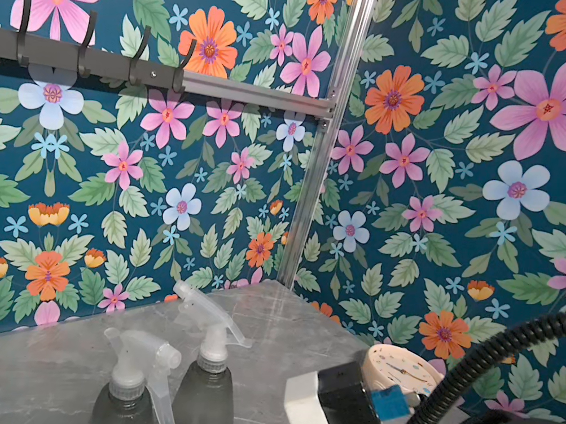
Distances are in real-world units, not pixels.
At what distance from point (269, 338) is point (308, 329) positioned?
0.107 meters

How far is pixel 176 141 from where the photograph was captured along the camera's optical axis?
0.663 meters

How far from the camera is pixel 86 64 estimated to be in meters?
0.485

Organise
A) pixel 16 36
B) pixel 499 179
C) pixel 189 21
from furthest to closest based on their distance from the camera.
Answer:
pixel 499 179 → pixel 189 21 → pixel 16 36

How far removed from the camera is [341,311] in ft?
3.002

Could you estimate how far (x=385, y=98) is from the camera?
83.7 cm

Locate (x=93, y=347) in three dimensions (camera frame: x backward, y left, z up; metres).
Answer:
(-0.540, 0.301, -0.201)

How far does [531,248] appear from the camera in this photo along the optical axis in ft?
2.262

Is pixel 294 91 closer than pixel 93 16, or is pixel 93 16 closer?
pixel 93 16

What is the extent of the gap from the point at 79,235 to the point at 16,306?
5.71 inches

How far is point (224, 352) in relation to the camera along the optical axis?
0.366 m

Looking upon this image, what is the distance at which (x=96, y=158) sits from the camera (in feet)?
1.852

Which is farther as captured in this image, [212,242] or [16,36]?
[212,242]

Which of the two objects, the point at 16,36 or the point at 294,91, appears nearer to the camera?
the point at 16,36

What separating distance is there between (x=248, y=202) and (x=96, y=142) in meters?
0.359

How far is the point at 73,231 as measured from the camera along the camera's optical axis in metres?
0.565

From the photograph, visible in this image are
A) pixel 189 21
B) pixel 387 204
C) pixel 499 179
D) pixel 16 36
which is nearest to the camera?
pixel 16 36

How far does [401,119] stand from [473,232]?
0.239 meters

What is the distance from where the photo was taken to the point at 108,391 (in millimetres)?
292

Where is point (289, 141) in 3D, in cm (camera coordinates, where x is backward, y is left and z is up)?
(-86.6, -0.4, 14.2)

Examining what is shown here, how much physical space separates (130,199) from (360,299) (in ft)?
1.783

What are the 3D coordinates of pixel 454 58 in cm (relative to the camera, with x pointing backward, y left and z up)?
(-75.7, -28.5, 24.5)

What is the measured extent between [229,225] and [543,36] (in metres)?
0.577
